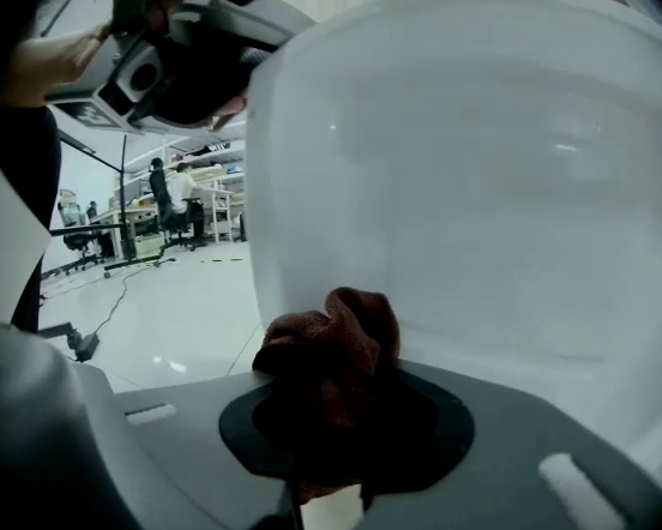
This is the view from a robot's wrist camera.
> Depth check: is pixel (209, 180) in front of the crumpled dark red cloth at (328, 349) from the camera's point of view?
no
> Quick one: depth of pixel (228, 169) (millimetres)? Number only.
2537
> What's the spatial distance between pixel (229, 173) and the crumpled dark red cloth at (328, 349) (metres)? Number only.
3.257
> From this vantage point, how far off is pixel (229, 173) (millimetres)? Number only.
2505
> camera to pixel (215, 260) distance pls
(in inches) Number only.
54.6
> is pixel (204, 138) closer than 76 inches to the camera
no
